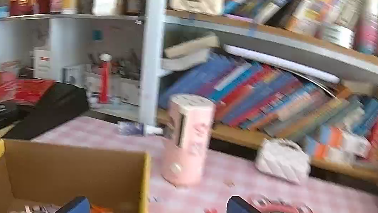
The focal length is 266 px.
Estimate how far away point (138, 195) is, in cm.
40.5
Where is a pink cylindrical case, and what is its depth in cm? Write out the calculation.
Location: (187, 142)
Opposite edges: (166, 138), (209, 144)
Size in the image = √((209 − 166)² + (144 − 138)²) = 43 px
True size ≈ 8.1 cm
Distance = focal length × true size ÷ size in the image = 266 × 8.1 ÷ 43 = 50.1 cm
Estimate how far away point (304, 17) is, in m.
0.533
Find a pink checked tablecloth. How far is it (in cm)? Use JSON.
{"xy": [184, 195], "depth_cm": 48.4}
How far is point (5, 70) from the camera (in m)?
0.901
